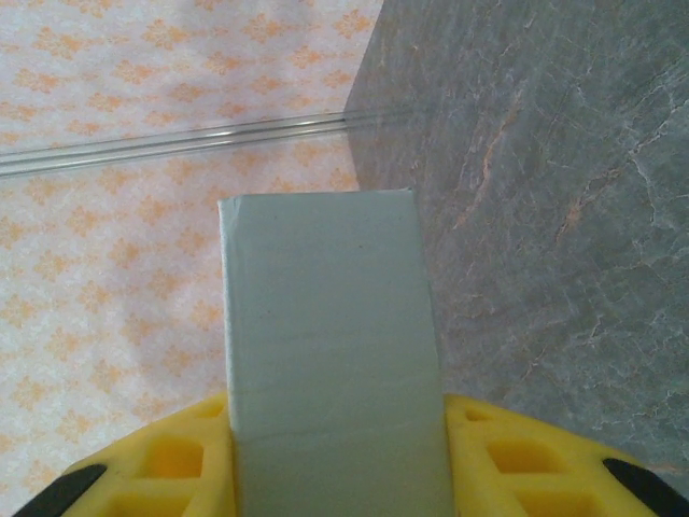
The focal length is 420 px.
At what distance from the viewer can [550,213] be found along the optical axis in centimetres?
31.7

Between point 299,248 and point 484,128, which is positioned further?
point 484,128

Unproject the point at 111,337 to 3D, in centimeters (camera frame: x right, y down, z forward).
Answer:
(-42.8, 14.9, 75.3)

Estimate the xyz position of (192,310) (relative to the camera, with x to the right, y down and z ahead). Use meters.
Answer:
(-0.293, 0.104, 0.785)

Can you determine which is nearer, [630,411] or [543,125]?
[630,411]

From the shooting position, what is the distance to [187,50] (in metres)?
0.568

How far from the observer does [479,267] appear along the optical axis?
17.20 inches

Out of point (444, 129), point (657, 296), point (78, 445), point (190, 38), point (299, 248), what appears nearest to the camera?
point (299, 248)

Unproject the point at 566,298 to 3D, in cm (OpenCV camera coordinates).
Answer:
(16.5, 3.3, 31.7)

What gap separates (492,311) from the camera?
0.429 meters

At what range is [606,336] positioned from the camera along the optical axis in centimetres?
28.6

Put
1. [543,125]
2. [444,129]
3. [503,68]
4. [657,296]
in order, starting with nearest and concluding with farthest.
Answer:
1. [657,296]
2. [543,125]
3. [503,68]
4. [444,129]

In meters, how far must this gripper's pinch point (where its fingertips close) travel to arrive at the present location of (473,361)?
0.435

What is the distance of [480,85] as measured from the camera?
0.373 metres

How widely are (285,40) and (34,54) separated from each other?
12.33 inches

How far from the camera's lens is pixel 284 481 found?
7.2 centimetres

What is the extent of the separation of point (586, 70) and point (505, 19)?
0.317 feet

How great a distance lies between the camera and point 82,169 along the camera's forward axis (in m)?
0.779

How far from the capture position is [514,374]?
41.0 centimetres

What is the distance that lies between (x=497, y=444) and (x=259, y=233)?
0.182 ft

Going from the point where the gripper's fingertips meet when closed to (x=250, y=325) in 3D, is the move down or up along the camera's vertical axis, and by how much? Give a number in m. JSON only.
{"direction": "up", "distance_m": 0.022}

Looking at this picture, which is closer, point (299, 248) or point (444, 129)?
point (299, 248)

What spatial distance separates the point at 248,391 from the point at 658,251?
0.834 feet

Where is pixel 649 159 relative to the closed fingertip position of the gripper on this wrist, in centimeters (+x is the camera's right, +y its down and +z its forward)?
(16.7, -8.8, 13.8)

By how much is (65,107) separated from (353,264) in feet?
2.444

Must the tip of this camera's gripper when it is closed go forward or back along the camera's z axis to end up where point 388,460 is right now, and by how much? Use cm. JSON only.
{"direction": "back", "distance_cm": 1.9}

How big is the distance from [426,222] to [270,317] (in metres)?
0.492
